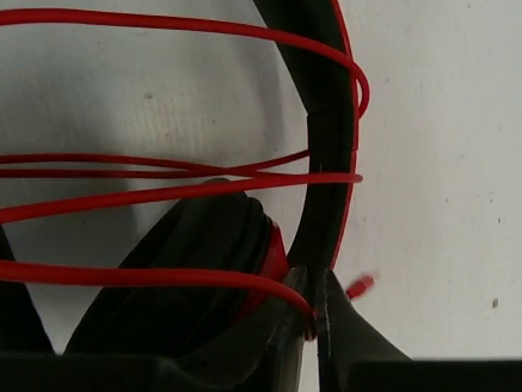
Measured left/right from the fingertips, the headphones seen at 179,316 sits 3.5 cm left.
